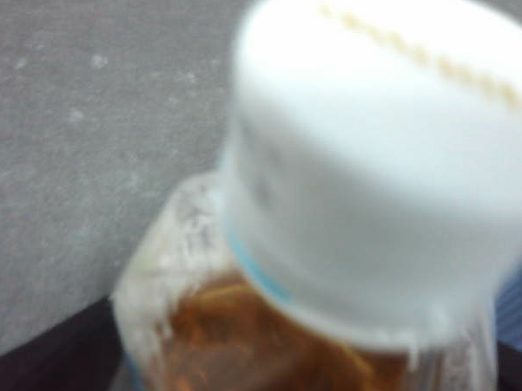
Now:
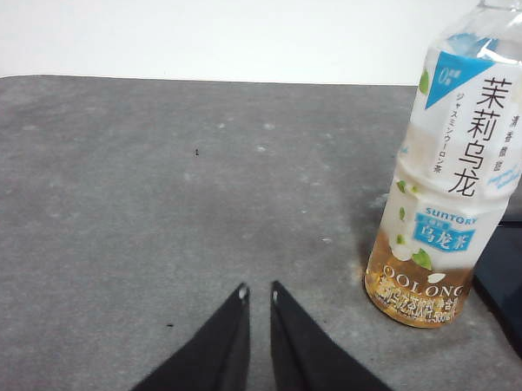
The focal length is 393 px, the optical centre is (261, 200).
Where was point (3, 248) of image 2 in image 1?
out of view
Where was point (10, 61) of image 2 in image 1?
out of view
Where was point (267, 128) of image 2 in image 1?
[106, 70]
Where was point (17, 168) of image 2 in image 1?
out of view
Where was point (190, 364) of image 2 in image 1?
on the gripper
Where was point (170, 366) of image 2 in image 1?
on the gripper
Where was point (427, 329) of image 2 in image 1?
out of view
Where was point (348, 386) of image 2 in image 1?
on the gripper
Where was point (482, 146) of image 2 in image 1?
out of view
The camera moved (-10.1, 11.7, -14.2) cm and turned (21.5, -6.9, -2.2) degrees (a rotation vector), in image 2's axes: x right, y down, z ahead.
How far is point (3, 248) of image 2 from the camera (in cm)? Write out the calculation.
In image 1: out of view, so can't triangulate
Depth ≈ 30.8 cm
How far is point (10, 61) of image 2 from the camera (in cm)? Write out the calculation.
In image 1: out of view, so can't triangulate
Depth ≈ 66.2 cm
